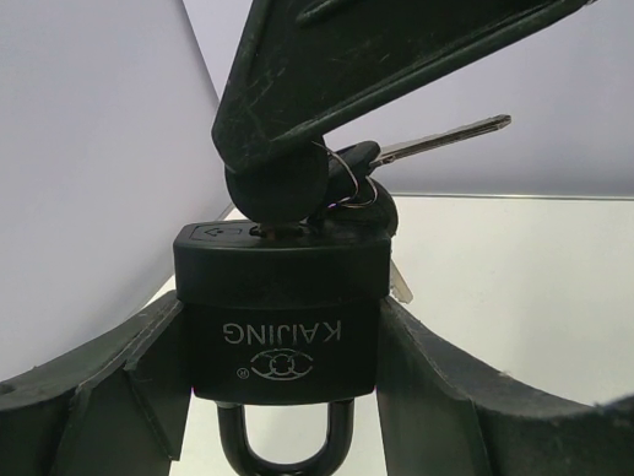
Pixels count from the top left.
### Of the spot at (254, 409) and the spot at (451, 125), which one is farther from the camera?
the spot at (451, 125)

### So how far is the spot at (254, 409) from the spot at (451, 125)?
roughly 46.1 cm

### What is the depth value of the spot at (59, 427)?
roughly 6.3 cm

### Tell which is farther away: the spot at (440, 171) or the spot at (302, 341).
the spot at (440, 171)

